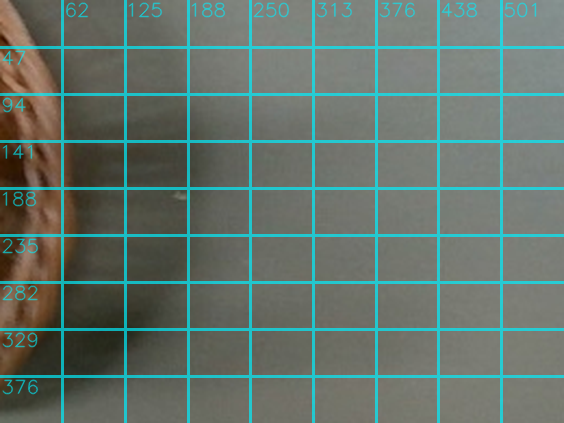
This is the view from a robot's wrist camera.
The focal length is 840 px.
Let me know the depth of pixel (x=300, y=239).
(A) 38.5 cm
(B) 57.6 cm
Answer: A
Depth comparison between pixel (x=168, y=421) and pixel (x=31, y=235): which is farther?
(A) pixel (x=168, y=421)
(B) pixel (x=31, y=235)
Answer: A
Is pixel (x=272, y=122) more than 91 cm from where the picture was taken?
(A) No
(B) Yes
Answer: A
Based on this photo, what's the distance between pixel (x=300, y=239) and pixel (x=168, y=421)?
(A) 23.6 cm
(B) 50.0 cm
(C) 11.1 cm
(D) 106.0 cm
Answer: C
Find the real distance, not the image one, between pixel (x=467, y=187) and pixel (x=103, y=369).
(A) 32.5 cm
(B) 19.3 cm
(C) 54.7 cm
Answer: B
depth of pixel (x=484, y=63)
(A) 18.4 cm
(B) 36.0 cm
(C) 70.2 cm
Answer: B
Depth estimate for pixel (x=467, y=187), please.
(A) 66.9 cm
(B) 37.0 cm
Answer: B
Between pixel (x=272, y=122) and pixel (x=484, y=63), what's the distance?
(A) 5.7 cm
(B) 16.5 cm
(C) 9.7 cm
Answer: C
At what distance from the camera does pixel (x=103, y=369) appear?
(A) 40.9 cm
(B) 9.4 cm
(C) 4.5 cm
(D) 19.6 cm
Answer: A
